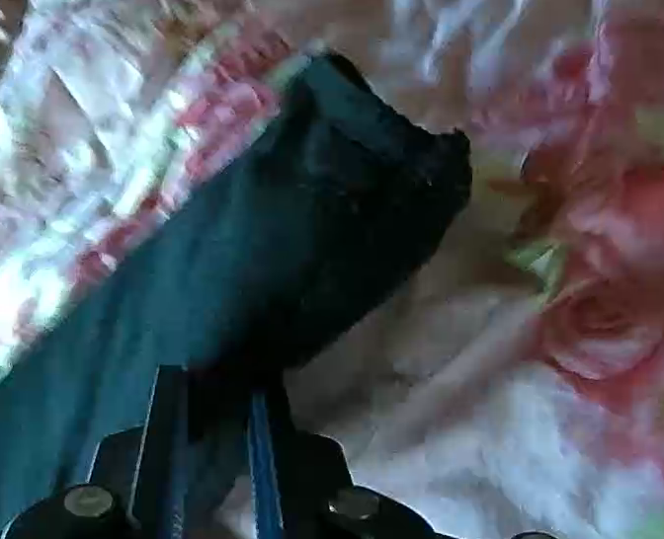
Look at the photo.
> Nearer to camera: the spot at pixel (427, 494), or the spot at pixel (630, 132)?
spot at pixel (427, 494)
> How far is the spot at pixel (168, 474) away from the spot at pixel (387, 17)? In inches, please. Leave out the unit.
12.7
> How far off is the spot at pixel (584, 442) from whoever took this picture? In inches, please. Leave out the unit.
6.0
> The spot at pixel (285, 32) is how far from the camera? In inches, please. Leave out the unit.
14.4
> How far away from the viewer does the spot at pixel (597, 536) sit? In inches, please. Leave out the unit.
5.4
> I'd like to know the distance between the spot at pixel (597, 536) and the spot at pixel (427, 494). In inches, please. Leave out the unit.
2.0
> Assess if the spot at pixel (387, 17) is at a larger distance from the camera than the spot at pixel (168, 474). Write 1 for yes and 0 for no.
1
